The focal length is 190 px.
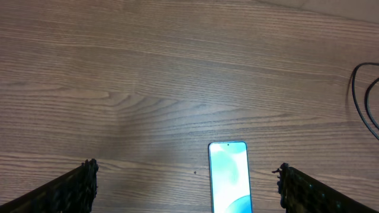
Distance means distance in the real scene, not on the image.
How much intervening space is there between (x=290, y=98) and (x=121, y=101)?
1.160ft

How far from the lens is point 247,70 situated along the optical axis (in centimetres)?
41.1

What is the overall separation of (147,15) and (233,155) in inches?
13.13

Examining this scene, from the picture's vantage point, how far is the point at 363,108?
438mm

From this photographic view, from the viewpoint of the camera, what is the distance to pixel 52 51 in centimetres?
36.0

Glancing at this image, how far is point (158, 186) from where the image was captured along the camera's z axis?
349 mm

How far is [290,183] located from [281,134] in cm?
34.4

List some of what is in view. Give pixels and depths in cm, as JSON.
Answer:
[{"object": "phone", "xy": [229, 177], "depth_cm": 36.3}]

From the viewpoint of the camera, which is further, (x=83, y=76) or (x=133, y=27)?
(x=133, y=27)

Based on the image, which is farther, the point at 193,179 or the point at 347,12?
the point at 347,12

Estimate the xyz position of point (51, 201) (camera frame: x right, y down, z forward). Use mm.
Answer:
(-49, 33, 67)

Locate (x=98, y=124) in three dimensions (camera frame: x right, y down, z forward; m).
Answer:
(-0.168, 0.031, 0.351)

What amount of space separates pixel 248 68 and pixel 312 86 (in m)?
0.155

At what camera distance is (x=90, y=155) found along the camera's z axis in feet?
1.118

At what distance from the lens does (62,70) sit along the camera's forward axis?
1.171 feet

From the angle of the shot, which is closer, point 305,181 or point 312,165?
point 305,181

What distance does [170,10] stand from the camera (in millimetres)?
408

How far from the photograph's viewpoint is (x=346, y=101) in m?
0.434
